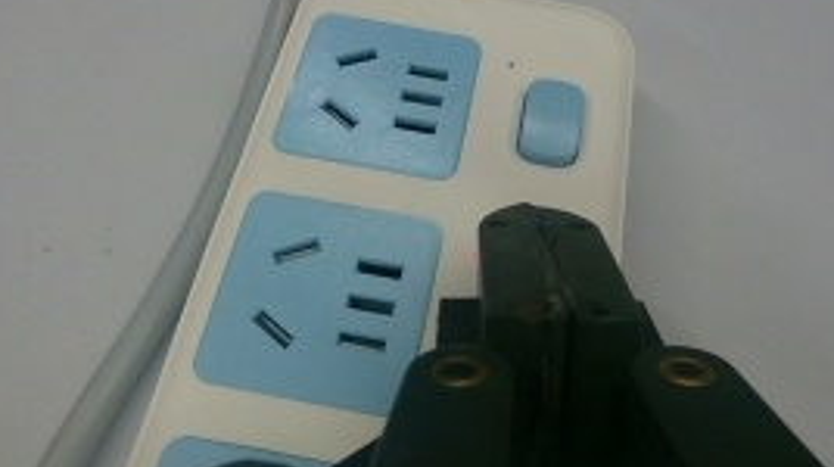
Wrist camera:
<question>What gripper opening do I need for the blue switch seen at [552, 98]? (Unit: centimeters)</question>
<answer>around 1.1 centimeters</answer>
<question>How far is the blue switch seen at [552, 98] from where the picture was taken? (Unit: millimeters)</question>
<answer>around 128 millimeters</answer>
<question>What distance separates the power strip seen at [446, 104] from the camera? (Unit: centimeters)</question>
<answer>around 12.7 centimeters</answer>
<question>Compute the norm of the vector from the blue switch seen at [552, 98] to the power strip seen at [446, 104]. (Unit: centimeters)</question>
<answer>around 2.0 centimeters</answer>
